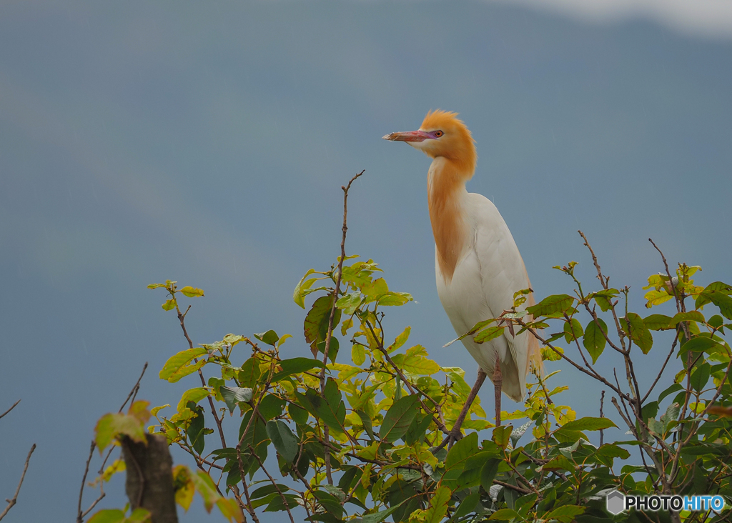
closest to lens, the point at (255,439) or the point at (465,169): the point at (255,439)
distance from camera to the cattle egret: 88.8 cm
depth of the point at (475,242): 89.7 cm
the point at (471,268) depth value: 88.0 cm
